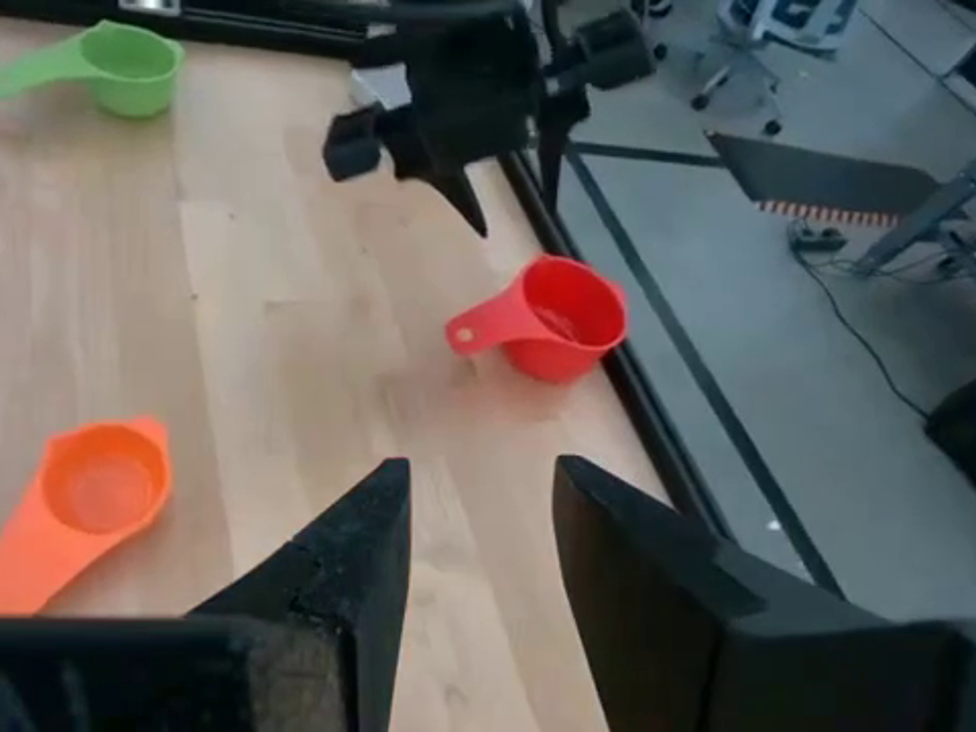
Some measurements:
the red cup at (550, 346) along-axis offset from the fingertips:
33.6 centimetres
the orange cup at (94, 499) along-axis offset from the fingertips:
19.3 centimetres
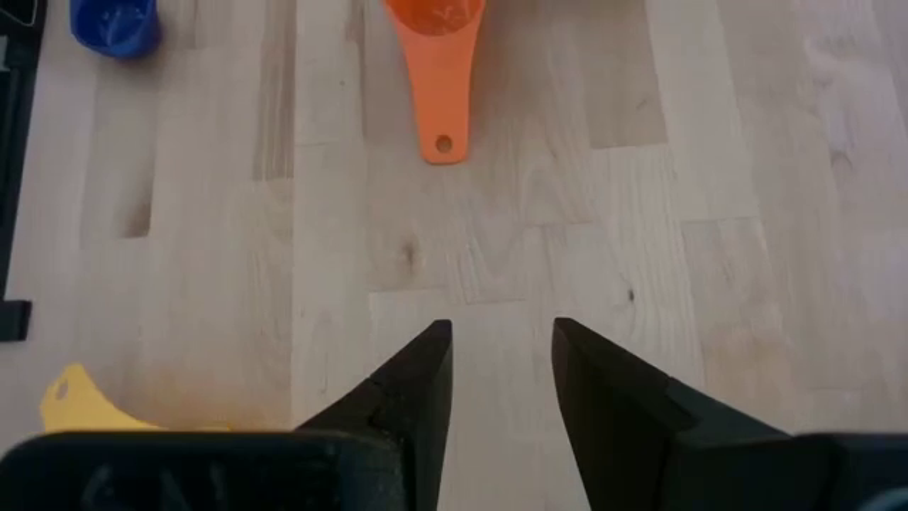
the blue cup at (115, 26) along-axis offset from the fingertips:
24.9 centimetres
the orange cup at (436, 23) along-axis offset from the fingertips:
23.7 centimetres
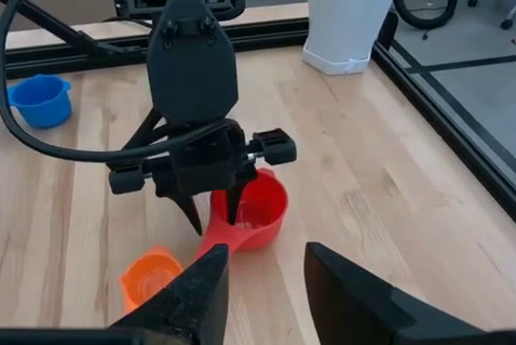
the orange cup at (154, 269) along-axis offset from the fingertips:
21.8 centimetres
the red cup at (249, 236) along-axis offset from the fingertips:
21.6 centimetres
